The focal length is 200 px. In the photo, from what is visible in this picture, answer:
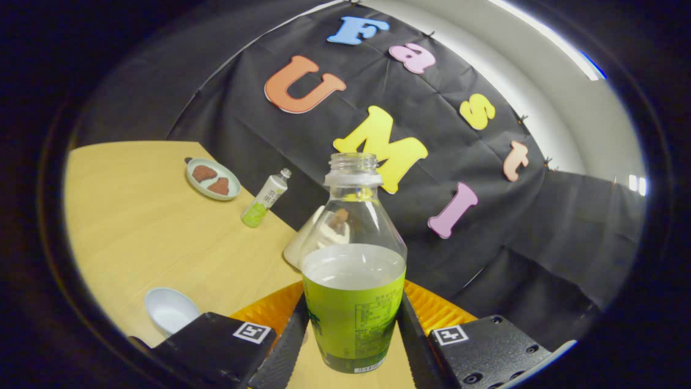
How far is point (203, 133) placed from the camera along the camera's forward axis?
0.680 metres

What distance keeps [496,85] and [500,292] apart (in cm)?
137.9

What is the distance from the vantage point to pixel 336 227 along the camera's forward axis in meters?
0.103

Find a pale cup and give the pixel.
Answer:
[297, 242]

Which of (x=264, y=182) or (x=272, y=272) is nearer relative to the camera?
(x=272, y=272)

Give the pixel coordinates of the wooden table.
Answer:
(145, 222)

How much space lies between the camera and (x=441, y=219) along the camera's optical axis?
849 millimetres

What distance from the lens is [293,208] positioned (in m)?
0.807

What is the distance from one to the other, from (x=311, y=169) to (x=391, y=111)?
453mm

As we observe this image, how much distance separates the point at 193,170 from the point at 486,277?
55.06 inches

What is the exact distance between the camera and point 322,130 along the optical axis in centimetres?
76.2

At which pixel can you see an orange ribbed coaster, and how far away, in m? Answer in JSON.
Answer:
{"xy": [437, 308], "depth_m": 0.085}

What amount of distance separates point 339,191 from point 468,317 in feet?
0.362

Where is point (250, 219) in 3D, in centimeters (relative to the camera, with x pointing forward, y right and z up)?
(54.5, -29.2, -8.5)

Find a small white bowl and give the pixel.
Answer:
(170, 309)

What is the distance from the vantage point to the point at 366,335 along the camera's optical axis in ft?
0.288

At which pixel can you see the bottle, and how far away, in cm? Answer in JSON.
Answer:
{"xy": [354, 272], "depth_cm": 9.0}

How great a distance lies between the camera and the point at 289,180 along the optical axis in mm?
784

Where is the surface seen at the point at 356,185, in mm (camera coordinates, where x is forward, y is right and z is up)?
(104, 6, 5)

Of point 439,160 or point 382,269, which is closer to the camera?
point 382,269

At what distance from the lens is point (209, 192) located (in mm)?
493

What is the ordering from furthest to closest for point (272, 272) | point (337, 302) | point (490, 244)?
point (490, 244), point (272, 272), point (337, 302)

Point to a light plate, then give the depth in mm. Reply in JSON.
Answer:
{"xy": [212, 178], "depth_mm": 563}
